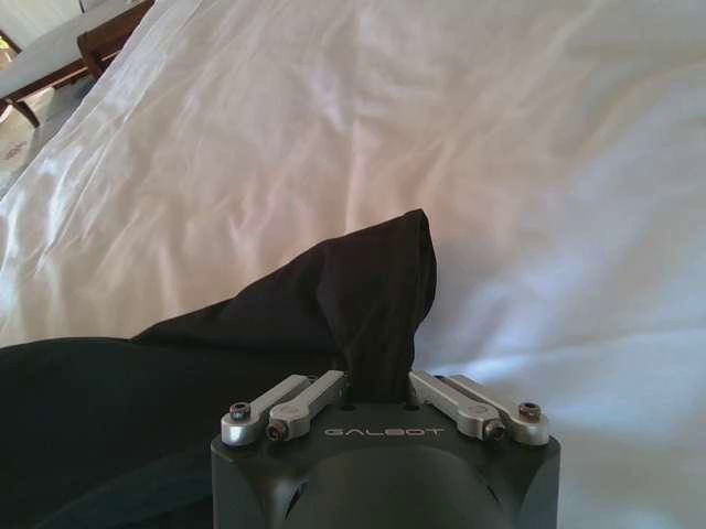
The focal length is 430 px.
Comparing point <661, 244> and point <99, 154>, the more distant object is point <99, 154>.
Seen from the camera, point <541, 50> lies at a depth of fifteen inches.
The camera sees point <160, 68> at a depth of thirty inches.
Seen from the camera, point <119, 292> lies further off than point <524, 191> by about six inches.
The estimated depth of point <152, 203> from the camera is twenty inches.
